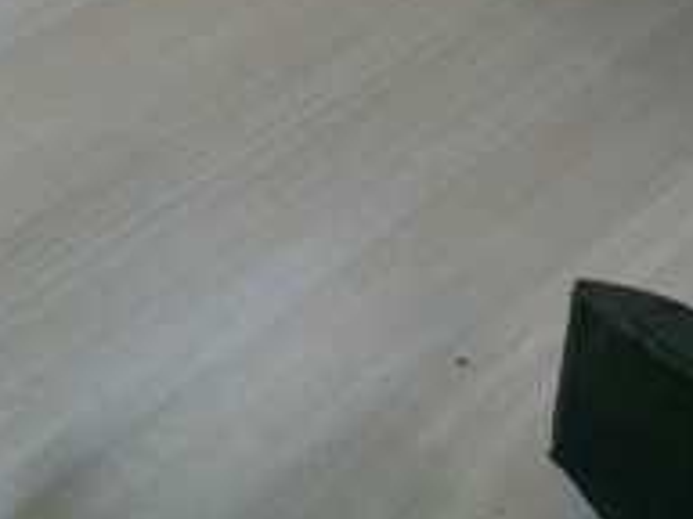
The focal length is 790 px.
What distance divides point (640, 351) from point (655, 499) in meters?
0.015

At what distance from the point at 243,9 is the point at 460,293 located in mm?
77

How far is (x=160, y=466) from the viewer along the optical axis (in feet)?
0.384

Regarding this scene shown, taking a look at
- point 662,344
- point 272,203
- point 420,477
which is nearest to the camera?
point 662,344

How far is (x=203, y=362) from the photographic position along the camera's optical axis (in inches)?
4.98

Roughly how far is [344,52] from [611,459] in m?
0.102

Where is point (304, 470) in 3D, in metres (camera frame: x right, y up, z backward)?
(-0.007, -0.032, -0.121)

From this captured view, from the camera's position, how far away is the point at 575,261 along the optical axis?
0.148 metres

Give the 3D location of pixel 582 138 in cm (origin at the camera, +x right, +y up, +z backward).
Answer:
(4.5, 2.3, -16.3)

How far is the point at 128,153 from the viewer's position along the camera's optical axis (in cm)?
14.4

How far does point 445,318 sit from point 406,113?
0.045m

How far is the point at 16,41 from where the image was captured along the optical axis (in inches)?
6.05

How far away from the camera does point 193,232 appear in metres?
0.138

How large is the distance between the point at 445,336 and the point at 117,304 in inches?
2.19

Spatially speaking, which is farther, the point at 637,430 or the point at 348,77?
the point at 348,77

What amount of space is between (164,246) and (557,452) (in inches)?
2.78

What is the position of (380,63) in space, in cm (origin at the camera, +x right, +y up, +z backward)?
(0.6, 4.0, -16.5)

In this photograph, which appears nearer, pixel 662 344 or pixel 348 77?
pixel 662 344

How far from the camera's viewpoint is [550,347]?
13.9cm

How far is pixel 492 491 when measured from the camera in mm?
124

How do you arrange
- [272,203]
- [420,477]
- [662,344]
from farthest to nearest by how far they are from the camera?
[272,203] > [420,477] > [662,344]

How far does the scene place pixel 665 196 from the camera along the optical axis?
0.159 meters

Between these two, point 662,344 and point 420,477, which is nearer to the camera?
point 662,344
